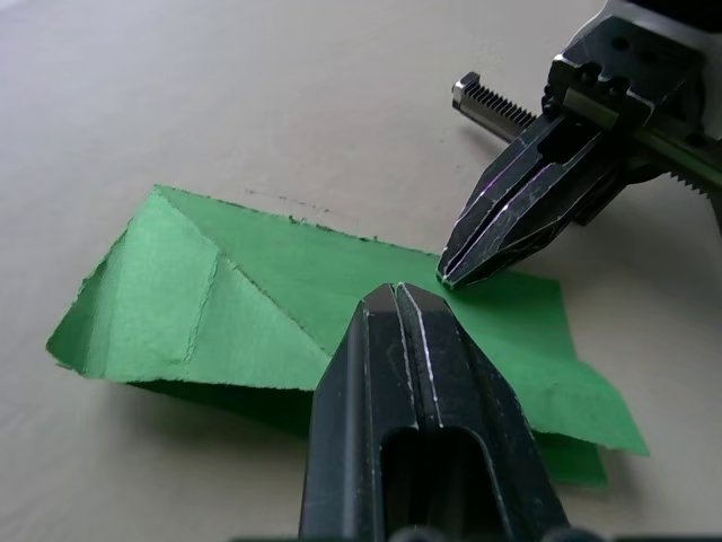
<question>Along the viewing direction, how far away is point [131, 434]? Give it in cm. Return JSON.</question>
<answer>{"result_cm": 10.7}</answer>
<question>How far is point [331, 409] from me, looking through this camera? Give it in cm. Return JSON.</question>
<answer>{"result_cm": 6.1}</answer>
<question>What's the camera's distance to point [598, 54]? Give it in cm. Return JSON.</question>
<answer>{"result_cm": 14.0}</answer>
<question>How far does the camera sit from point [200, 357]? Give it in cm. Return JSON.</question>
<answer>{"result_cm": 9.5}</answer>
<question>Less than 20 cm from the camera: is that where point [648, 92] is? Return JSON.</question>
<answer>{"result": true}</answer>
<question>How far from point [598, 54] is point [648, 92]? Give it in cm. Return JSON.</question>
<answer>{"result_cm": 2.0}</answer>
